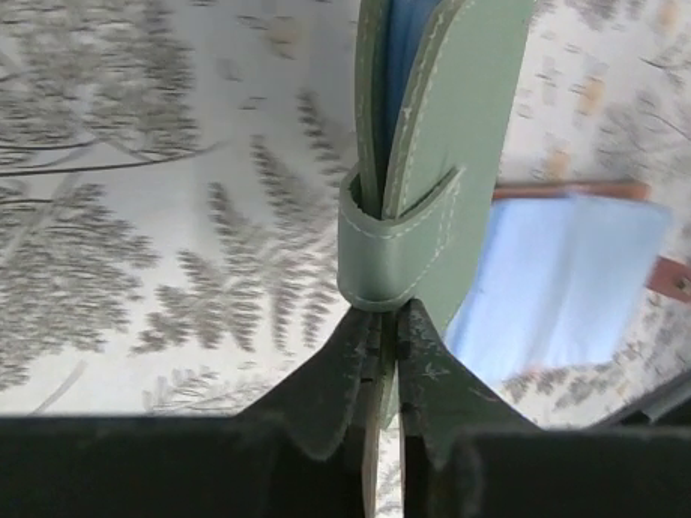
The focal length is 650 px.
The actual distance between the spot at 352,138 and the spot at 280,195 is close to 3.0 centimetres.
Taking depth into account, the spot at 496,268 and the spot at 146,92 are 16.2 centimetres apart.
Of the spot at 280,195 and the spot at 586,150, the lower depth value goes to the spot at 280,195.
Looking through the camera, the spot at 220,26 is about 16.4 centimetres away.
